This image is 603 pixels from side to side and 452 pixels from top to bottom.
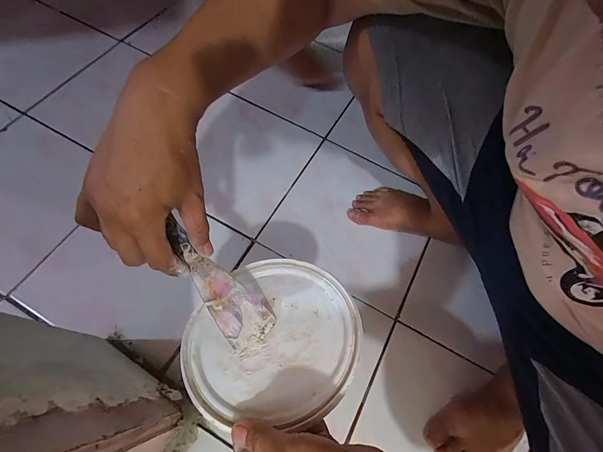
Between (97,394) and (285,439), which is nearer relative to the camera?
(285,439)

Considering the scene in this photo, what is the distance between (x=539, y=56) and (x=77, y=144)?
83.0 centimetres

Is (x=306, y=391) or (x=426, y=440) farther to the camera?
(x=426, y=440)

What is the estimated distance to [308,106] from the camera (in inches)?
31.56

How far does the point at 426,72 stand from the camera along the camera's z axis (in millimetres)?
308

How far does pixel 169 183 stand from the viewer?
0.762 feet

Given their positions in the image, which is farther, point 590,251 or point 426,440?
point 426,440

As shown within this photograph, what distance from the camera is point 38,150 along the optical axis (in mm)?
679

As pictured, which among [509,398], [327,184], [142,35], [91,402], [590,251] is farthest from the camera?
[142,35]

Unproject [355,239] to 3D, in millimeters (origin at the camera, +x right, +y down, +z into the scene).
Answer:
(109, 28, 635)

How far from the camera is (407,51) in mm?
301

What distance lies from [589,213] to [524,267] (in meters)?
0.157

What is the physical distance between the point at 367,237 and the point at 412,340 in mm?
206

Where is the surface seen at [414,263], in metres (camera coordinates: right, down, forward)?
(0.223, 0.074, 0.623)

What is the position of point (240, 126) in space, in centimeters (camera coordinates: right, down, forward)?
(-14.1, -22.9, 72.3)

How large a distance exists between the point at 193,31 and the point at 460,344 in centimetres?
60.3

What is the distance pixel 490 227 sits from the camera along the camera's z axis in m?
0.373

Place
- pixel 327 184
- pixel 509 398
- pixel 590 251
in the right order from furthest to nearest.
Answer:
1. pixel 327 184
2. pixel 509 398
3. pixel 590 251

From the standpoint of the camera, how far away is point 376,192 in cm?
66.2

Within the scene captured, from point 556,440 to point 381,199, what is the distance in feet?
1.472

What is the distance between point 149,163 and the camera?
223 mm

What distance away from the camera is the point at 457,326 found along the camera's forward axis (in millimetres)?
570

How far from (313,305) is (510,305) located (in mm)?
241
